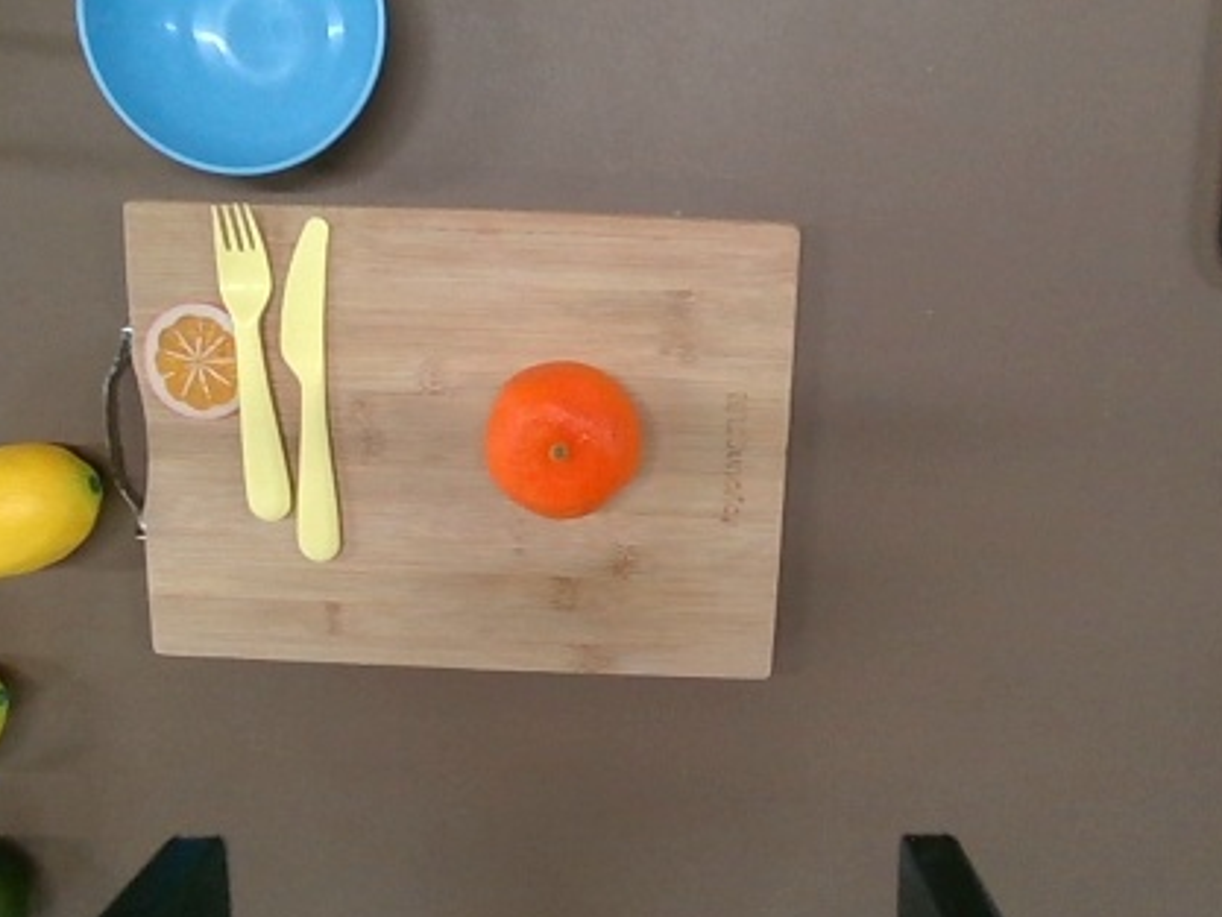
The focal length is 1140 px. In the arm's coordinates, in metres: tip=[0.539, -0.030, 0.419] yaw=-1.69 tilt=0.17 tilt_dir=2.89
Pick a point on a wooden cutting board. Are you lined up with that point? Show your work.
Wooden cutting board: pixel (660, 314)
Spot straight below the gripper: (636, 344)
Offset right in the picture ≈ 0.012 m
Offset up in the picture ≈ 0.015 m
Picture right, in the arm's axes = (cos(yaw), sin(yaw)) = (cos(-1.69), sin(-1.69)) = (-0.119, -0.993)
Picture up, in the arm's axes = (-sin(yaw), cos(yaw)) = (0.993, -0.119)
Move = offset right * picture right + offset up * picture up = 0.012 * (-0.119, -0.993) + 0.015 * (0.993, -0.119) = (0.013, -0.014) m
Target = tip + move = (0.539, -0.030) + (0.013, -0.014) = (0.552, -0.044) m
Length of the move = sqrt(0.013^2 + (-0.014)^2) = 0.019 m
Lined up (within 0.02 m)? 0.019 < 0.02, so yes
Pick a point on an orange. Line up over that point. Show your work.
Orange: pixel (567, 437)
Spot straight below the gripper: (636, 344)
Offset right in the picture ≈ -0.031 m
Offset up in the picture ≈ -0.032 m
Picture right, in the arm's axes = (cos(yaw), sin(yaw)) = (cos(-1.69), sin(-1.69)) = (-0.119, -0.993)
Picture up, in the arm's axes = (-sin(yaw), cos(yaw)) = (0.993, -0.119)
Move = offset right * picture right + offset up * picture up = -0.031 * (-0.119, -0.993) + (-0.032) * (0.993, -0.119) = (-0.028, 0.035) m
Target = tip + move = (0.539, -0.030) + (-0.028, 0.035) = (0.511, 0.005) m
Length of the move = sqrt((-0.028)^2 + 0.035^2) = 0.045 m
Lined up to begin with (within 0.02 m)? 0.045 >= 0.02, so no
